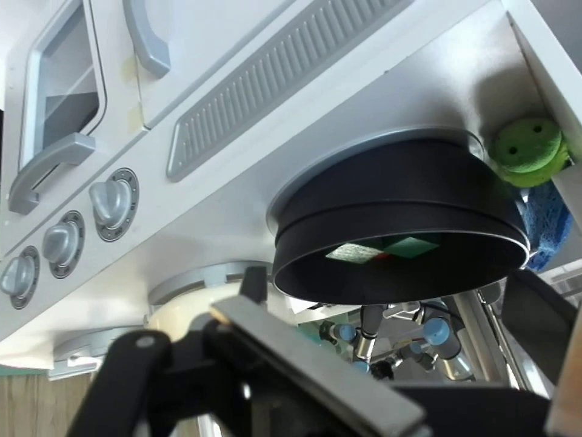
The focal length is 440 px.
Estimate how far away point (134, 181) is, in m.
0.328
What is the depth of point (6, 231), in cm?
45.4
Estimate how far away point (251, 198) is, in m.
0.285
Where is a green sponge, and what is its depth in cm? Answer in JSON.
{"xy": [528, 149], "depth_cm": 25.8}
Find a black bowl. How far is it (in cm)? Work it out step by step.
Location: (393, 187)
Edge pixels: (276, 236), (517, 207)
Apparent span = sqrt((517 - 276)**2 + (236 - 207)**2) = 243 px
Actual span ~ 14.4 cm
Depth = focal length * actual span / apparent span = 440 * 14.4 / 243 = 26.1 cm
